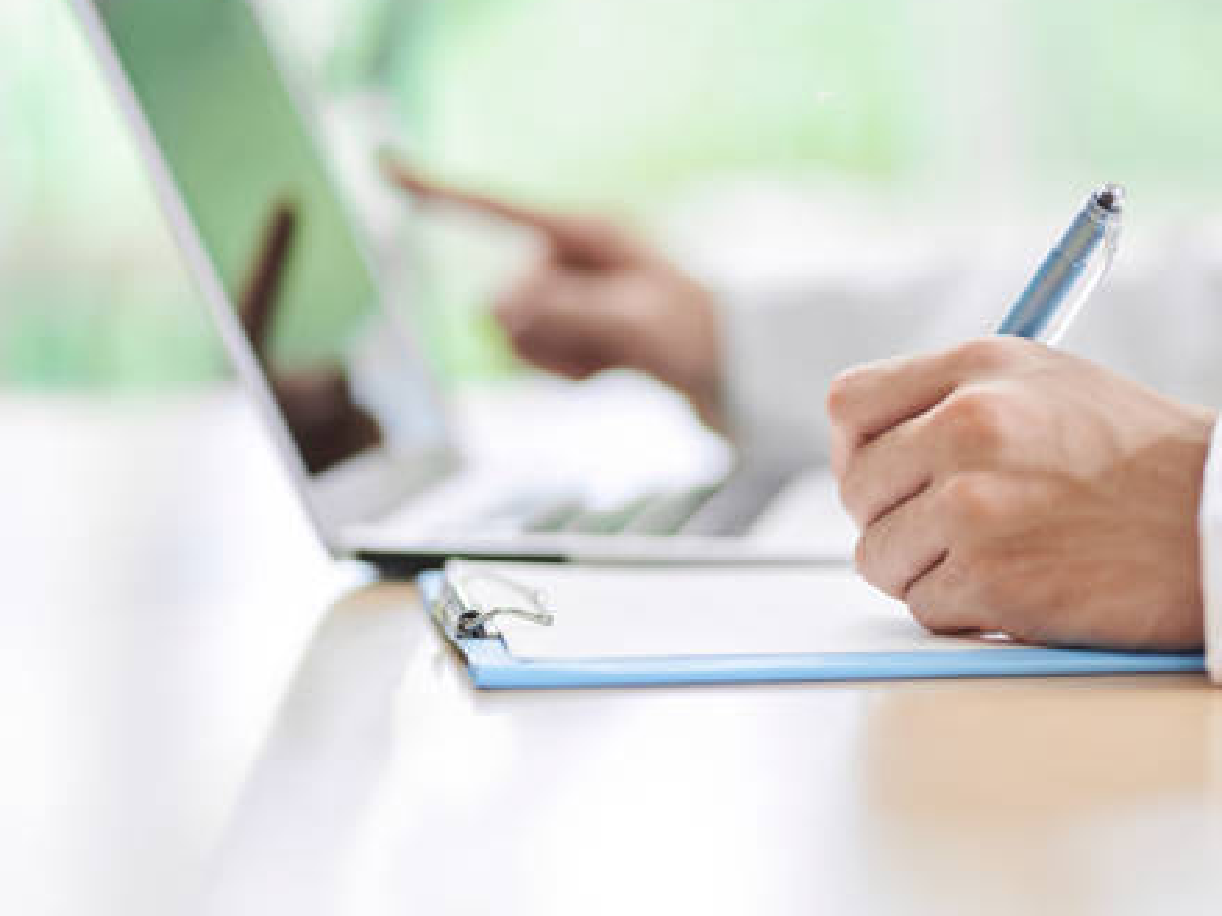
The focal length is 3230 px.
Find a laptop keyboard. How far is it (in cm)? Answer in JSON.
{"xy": [652, 510], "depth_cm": 122.9}
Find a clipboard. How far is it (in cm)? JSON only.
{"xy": [713, 627], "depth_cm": 95.5}
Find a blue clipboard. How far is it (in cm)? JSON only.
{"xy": [791, 664], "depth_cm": 90.5}
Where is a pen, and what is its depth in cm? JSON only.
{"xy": [1070, 271], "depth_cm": 99.4}
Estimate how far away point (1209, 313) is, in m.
1.611
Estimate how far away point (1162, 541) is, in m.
0.921
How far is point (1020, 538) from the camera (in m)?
0.923
